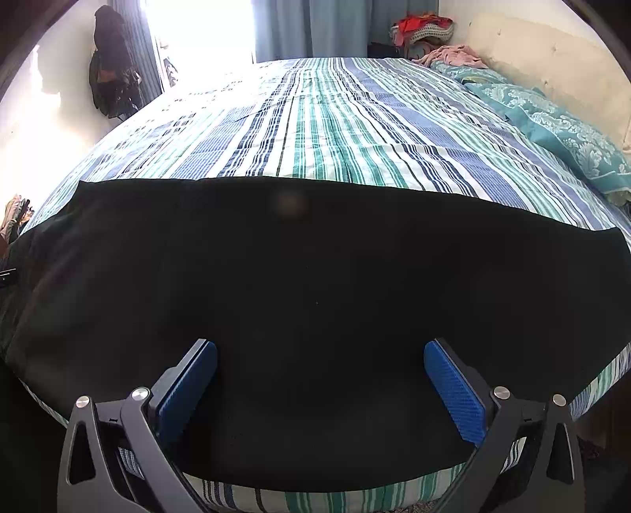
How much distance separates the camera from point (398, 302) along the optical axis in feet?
0.379

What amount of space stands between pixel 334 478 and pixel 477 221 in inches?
7.03

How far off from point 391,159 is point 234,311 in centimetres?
20.3

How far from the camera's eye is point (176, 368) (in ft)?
0.248

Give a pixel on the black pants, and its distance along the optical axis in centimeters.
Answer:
[308, 308], 11.5 centimeters

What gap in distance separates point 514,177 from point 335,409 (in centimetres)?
32.1

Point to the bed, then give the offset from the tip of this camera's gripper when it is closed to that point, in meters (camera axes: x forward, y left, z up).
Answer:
(335, 130), offset (0.152, -0.021, 0.222)

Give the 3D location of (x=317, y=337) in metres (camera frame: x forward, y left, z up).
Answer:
(0.107, 0.001, -0.029)

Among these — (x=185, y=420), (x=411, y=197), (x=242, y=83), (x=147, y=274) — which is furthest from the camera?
(x=242, y=83)

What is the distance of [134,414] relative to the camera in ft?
0.150

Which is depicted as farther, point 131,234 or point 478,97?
point 478,97

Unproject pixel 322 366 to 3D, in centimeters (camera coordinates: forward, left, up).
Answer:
(10.0, -0.1, -4.0)

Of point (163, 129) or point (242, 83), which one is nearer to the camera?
point (163, 129)

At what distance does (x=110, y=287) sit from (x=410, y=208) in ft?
0.706

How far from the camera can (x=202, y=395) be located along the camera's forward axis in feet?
0.300

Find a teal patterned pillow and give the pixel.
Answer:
[568,133]

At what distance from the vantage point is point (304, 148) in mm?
239

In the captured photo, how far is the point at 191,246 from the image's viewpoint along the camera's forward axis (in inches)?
5.45

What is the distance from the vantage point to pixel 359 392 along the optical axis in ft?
0.304

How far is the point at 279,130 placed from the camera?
0.945ft
